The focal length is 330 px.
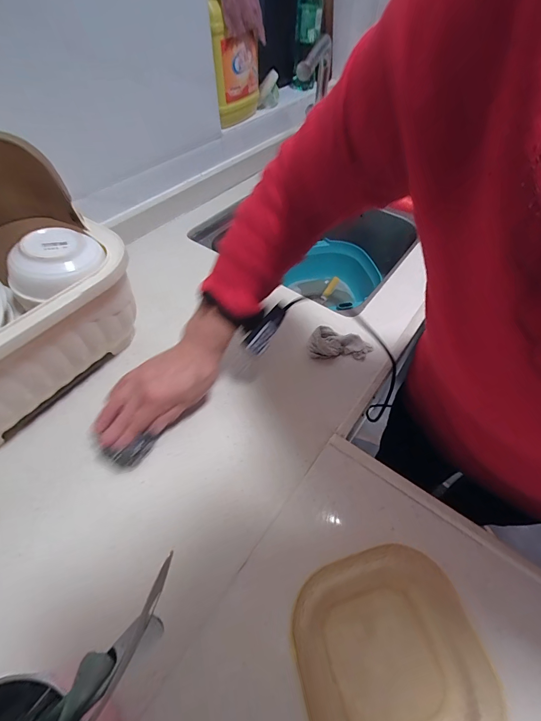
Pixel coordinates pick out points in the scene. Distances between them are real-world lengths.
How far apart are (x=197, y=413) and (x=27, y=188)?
0.346m

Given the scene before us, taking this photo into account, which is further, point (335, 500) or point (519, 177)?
point (335, 500)

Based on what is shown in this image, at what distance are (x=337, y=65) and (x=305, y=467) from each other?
3.589 ft

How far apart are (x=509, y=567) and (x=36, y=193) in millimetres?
676

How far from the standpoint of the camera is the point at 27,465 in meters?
0.388

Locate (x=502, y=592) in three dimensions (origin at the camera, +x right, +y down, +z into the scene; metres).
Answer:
(0.218, 0.218, 0.310)

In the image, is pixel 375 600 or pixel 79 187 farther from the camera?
pixel 79 187

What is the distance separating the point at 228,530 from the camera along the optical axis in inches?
13.51

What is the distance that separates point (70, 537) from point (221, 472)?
16.2 cm

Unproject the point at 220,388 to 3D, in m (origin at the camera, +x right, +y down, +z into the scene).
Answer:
(-0.067, 0.037, 0.447)

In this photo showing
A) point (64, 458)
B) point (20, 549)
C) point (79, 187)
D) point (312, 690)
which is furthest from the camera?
point (79, 187)

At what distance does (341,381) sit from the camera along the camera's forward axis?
46.4cm

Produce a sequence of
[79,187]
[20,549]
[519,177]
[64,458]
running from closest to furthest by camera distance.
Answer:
[519,177], [20,549], [64,458], [79,187]

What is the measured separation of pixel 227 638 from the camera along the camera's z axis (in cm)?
29.9

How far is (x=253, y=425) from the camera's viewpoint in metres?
0.421

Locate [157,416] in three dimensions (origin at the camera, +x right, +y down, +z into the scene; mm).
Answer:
(-129, 64, 381)

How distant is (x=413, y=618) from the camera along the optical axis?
0.297 metres

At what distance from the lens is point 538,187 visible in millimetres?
143

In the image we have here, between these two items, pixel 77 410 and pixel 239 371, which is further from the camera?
pixel 239 371

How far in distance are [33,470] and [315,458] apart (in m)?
0.325

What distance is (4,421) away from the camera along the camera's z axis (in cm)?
37.7

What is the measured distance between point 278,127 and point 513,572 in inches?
39.79

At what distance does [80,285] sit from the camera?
0.363 m
